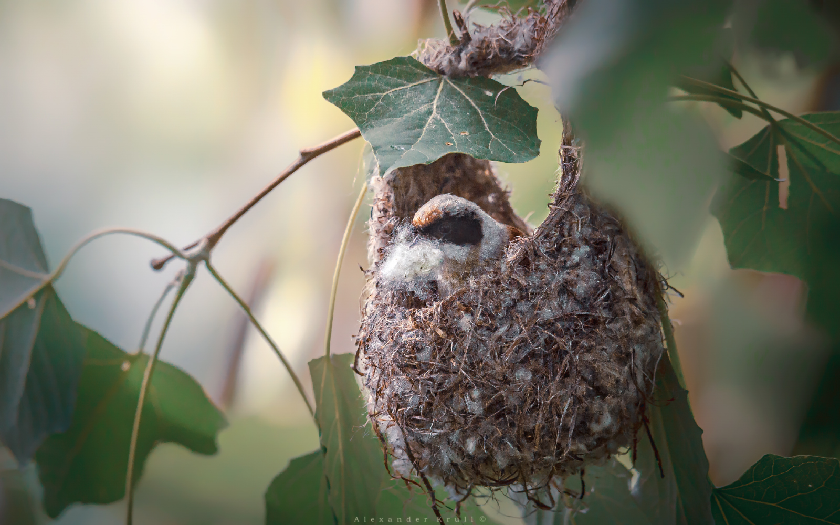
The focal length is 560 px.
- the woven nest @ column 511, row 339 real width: 9.0 cm
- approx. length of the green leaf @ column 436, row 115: 6.2 cm
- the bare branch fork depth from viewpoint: 19.0 cm
